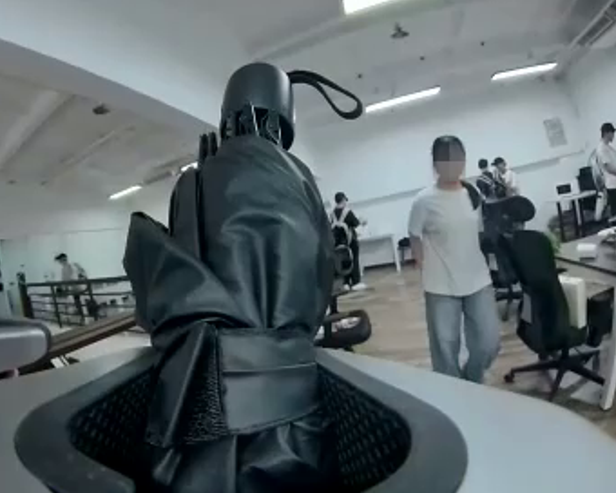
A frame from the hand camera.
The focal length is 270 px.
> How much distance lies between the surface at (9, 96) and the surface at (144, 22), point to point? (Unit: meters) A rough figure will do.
approx. 3.0 metres
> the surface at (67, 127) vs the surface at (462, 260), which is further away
the surface at (67, 127)
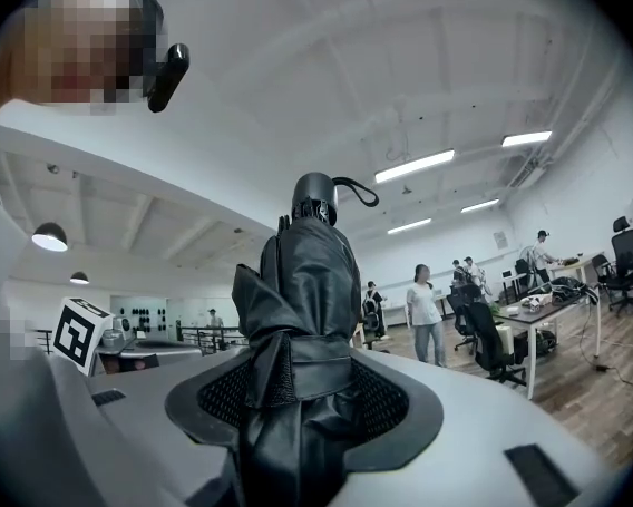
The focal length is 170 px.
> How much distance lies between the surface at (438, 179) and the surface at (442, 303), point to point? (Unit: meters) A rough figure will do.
approx. 3.9 metres
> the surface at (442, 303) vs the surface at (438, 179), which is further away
the surface at (442, 303)
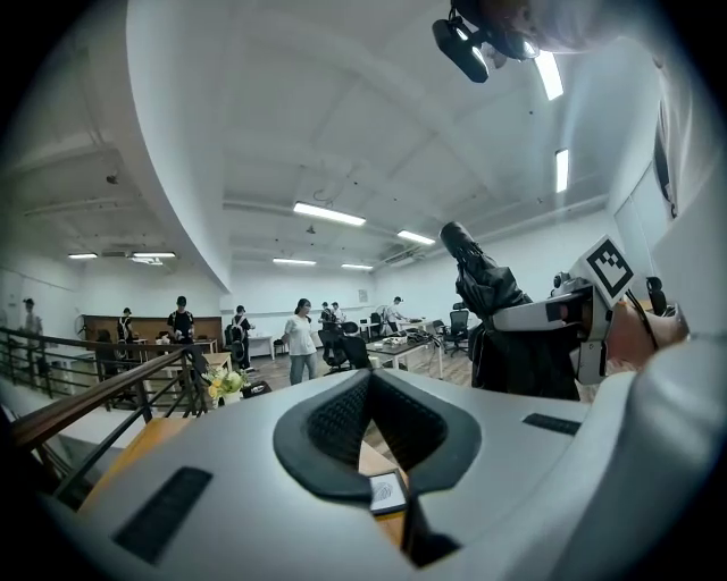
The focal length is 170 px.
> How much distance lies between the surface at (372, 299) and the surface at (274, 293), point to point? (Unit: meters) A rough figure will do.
approx. 4.0 metres
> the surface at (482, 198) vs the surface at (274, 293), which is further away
the surface at (274, 293)
